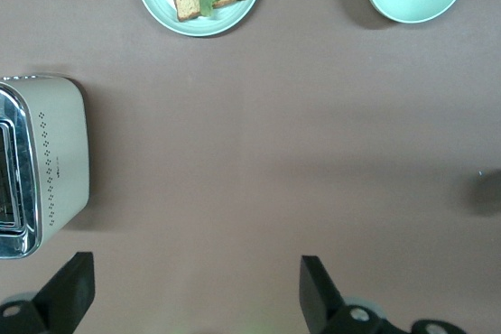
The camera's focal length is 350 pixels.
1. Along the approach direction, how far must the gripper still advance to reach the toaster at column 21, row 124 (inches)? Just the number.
11
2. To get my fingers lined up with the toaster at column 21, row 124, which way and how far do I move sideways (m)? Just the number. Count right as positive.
-0.24
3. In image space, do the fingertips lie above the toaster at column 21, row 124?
no
